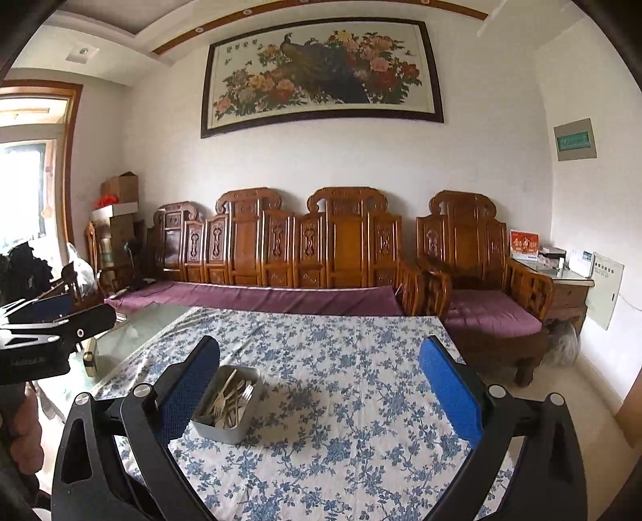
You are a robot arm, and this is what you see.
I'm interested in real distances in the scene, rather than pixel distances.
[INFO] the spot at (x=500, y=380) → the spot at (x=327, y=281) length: 1.2 m
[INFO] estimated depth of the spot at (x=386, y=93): 1.3 m
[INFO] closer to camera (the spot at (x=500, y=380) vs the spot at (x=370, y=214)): the spot at (x=500, y=380)
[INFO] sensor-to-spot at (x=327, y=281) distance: 1.6 m
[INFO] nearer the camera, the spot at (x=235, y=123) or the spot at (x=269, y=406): the spot at (x=269, y=406)
